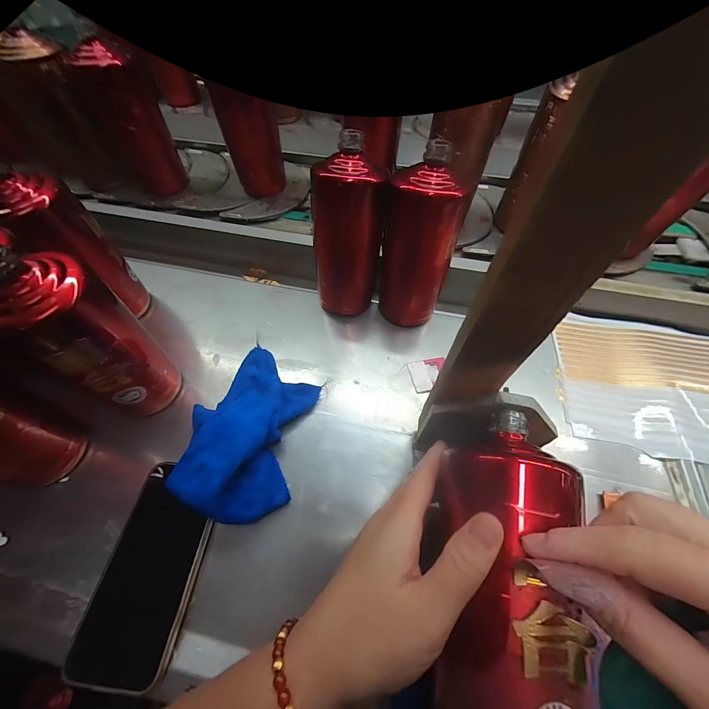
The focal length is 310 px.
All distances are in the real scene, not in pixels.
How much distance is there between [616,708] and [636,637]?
0.03m

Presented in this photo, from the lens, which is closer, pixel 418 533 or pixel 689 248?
pixel 418 533

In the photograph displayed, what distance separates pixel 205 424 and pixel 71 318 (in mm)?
137

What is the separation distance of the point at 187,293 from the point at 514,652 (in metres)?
0.48

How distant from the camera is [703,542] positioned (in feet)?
0.42

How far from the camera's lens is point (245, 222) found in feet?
1.55

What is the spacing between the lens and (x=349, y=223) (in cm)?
33.9

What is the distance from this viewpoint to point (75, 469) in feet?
1.06

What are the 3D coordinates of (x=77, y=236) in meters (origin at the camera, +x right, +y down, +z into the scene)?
(-0.286, -0.121, 0.319)

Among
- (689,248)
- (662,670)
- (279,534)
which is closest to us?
(662,670)

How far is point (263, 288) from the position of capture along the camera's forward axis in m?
0.45

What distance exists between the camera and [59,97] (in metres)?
0.39

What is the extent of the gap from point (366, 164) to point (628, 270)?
0.38 meters

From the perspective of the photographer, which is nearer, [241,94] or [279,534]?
[279,534]

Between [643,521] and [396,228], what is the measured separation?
0.30m

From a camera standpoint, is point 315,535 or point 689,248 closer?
point 315,535

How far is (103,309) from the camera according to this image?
0.865 ft

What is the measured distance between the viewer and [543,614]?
0.15 metres

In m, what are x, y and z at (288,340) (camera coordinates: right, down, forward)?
(-0.088, -0.019, 0.414)

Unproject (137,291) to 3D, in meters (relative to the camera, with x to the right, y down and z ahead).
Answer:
(-0.285, -0.083, 0.406)

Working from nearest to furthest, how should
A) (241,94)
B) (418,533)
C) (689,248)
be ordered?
(418,533), (241,94), (689,248)

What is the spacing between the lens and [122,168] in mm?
488

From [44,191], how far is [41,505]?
304mm
